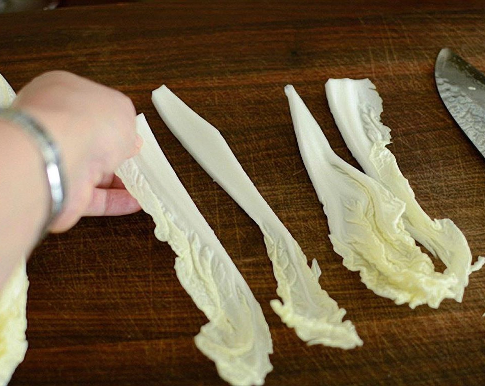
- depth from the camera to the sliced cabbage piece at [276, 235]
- approx. 67.4 cm
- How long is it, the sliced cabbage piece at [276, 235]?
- approx. 21.5 cm
